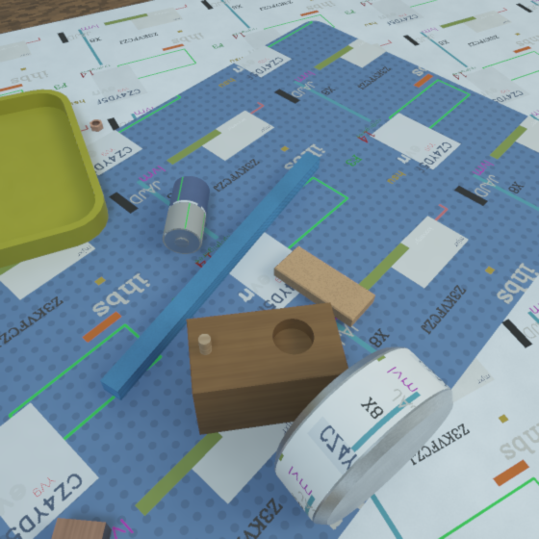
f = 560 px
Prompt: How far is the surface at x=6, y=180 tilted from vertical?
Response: 90°

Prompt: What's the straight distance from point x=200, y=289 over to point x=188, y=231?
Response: 0.040 m

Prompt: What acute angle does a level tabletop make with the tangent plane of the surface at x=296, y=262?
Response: 0°

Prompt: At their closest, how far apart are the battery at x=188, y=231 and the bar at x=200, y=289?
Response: 0.012 m

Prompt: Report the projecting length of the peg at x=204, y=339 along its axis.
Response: 0.010 m

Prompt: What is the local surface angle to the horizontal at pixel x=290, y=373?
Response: 0°

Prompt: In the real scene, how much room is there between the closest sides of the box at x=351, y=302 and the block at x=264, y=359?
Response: 0.024 m

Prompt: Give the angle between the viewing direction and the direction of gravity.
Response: 39°

